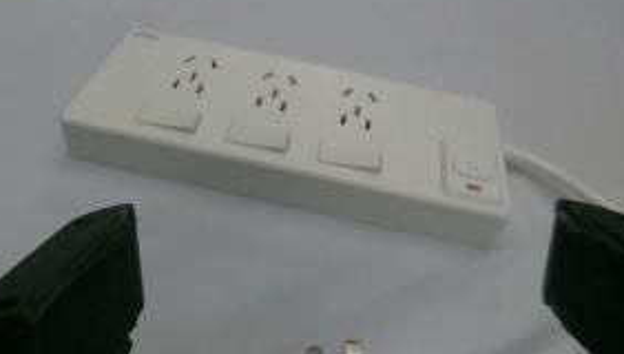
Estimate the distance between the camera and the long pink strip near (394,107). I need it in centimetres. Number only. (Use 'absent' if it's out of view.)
absent
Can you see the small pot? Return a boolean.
false
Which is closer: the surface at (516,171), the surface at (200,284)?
surface at (200,284)
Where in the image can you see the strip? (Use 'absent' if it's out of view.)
(288,131)
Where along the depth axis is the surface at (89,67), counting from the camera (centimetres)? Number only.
28.5
